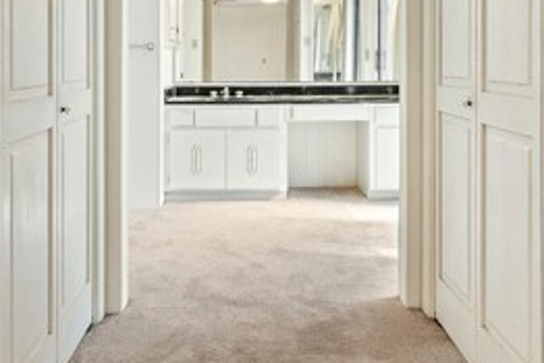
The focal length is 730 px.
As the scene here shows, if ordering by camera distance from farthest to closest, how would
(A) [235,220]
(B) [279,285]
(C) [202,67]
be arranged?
(C) [202,67], (A) [235,220], (B) [279,285]

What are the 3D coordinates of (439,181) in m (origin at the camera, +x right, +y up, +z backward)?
(0.66, 0.01, -2.95)

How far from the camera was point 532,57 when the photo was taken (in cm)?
191

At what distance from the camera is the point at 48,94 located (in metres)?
2.16

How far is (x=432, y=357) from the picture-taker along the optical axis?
2607 mm

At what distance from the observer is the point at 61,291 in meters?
2.37

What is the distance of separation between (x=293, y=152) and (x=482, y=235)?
3813 millimetres

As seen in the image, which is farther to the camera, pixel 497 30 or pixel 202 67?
pixel 202 67

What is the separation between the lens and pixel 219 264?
3791 mm

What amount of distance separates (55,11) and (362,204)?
3578 mm

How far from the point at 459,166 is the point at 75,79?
4.57 feet

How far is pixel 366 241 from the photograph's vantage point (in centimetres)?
429

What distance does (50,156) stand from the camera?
2.20m

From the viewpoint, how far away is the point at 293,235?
443 centimetres

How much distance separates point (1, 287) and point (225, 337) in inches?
46.1

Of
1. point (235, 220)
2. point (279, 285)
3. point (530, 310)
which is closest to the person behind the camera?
point (530, 310)

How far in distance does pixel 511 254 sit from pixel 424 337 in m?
0.78

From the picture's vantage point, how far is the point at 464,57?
254 cm

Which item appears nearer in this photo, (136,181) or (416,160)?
(416,160)

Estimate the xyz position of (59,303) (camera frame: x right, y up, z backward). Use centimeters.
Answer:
(-67, -38, -234)

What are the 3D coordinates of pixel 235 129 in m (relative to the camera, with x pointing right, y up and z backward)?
(-0.28, 0.40, -5.57)

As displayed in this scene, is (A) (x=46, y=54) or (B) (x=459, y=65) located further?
(B) (x=459, y=65)

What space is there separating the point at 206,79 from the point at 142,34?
97 cm
